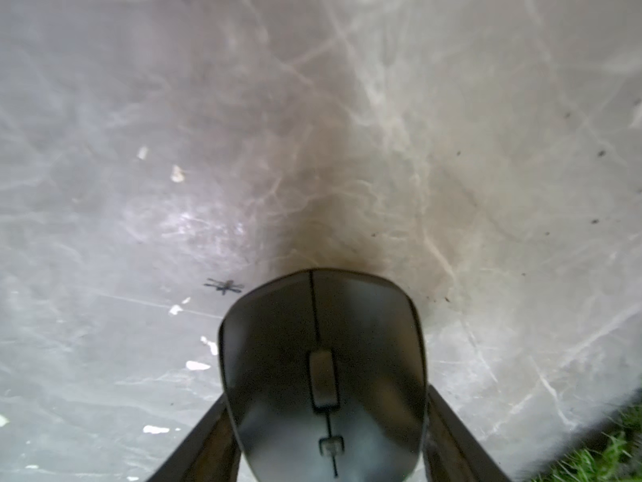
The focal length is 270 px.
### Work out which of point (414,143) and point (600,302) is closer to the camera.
Looks like point (414,143).

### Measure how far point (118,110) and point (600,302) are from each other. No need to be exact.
18 cm

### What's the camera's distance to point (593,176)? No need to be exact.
Maybe 8 cm.

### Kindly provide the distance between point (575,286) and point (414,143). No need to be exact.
approx 9 cm

